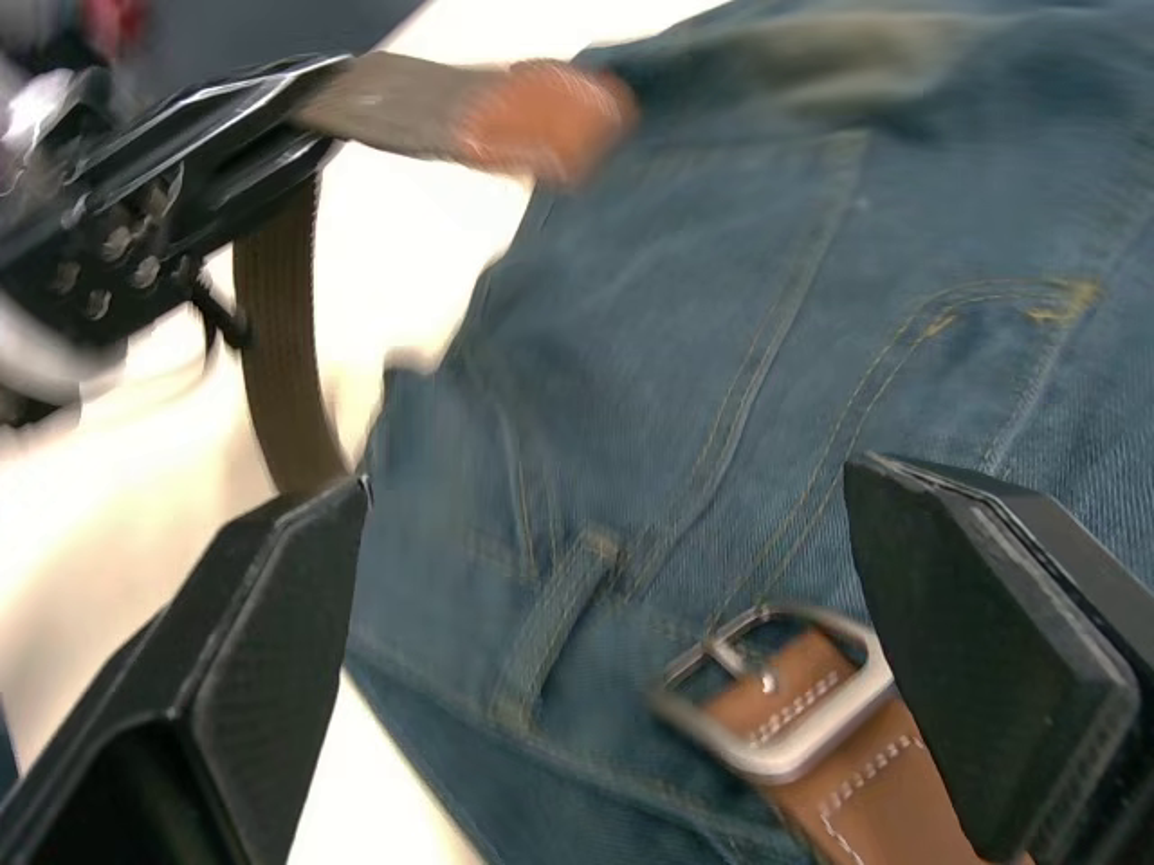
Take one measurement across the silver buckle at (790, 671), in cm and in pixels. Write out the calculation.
Physical size ≈ 3.8 cm
Opposite edges: (705, 748), (849, 620)
Size in pixels = √((849 − 705)² + (748 − 620)²) = 193 px
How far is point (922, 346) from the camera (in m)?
0.20
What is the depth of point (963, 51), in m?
0.25
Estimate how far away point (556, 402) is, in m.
0.25
